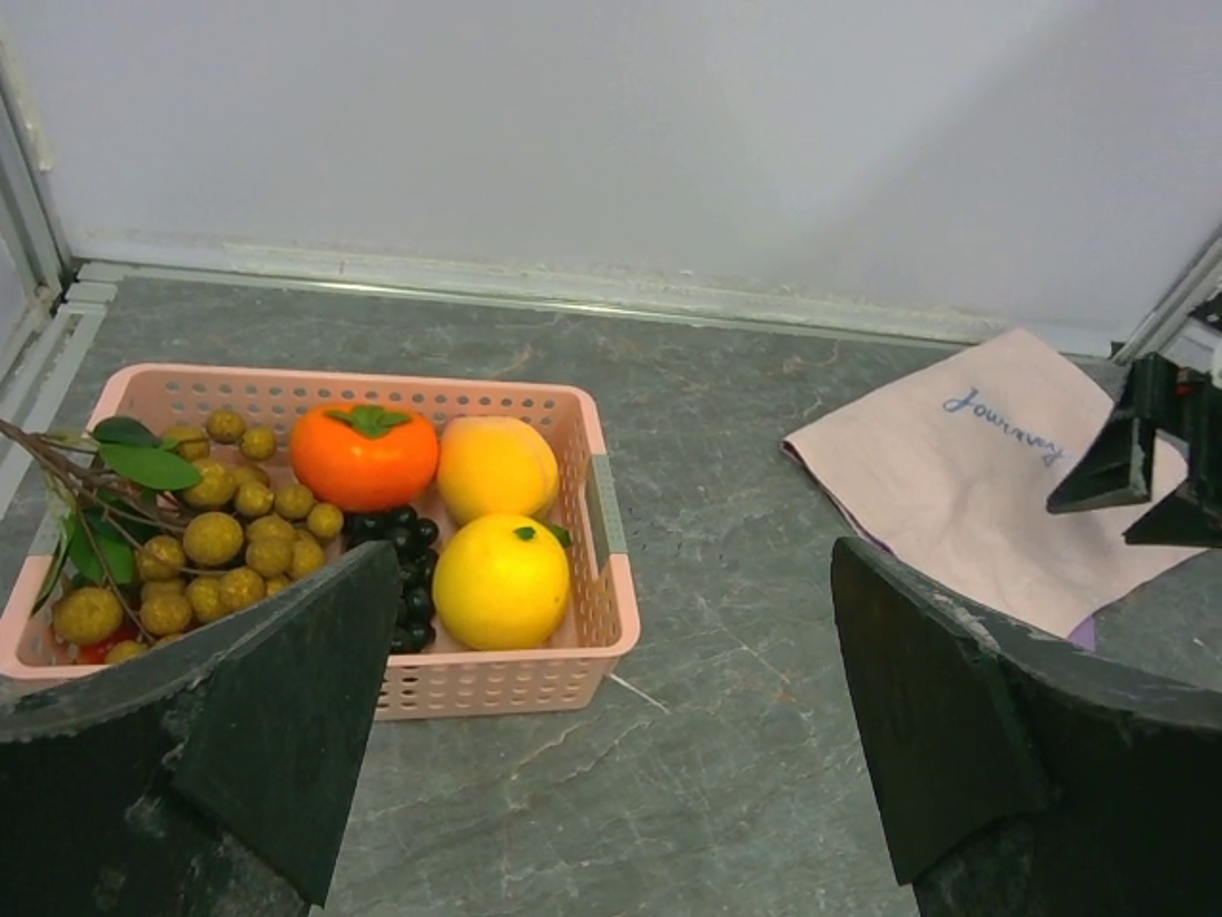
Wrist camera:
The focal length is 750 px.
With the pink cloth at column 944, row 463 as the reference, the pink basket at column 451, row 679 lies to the left in the picture.
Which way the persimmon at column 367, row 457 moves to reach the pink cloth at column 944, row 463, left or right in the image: right.
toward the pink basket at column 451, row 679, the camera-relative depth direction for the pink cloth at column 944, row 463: closer
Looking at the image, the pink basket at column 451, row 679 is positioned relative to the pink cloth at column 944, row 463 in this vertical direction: down.
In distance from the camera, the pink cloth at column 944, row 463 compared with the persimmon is farther.
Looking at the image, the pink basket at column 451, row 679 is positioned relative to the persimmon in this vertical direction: down.
